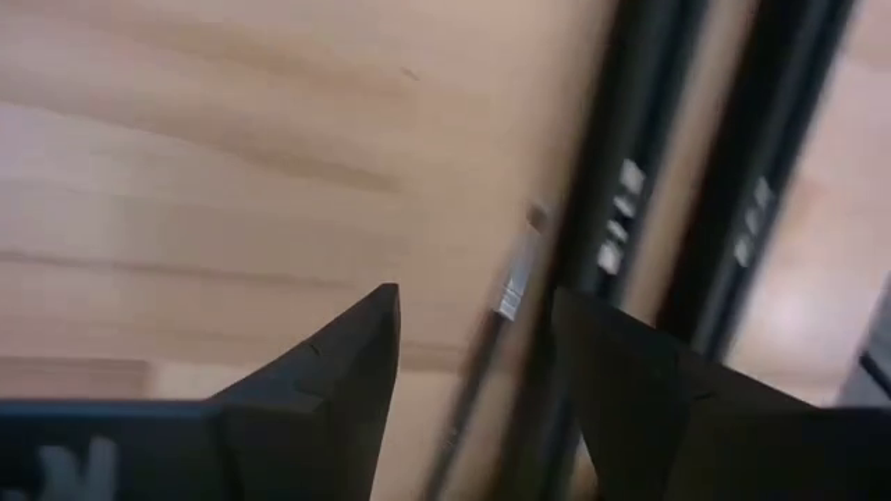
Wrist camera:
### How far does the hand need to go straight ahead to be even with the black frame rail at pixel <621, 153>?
4.3 cm.

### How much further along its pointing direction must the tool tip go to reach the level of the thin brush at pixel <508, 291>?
4.2 cm.

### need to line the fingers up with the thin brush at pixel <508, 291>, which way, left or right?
Right.

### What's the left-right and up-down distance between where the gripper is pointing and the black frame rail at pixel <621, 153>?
Right 4.4 cm / up 3.6 cm.

